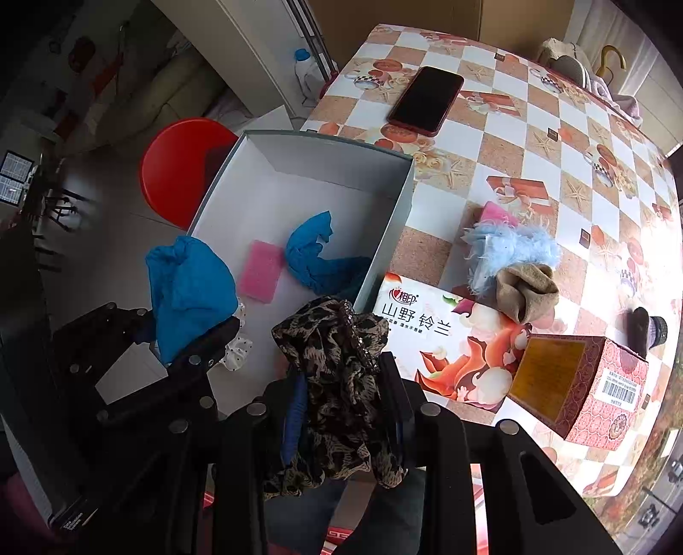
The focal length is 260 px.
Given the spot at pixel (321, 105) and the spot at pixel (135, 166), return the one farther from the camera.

spot at pixel (135, 166)

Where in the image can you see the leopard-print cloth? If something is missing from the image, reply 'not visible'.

(342, 384)

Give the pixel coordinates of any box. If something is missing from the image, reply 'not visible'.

(386, 239)

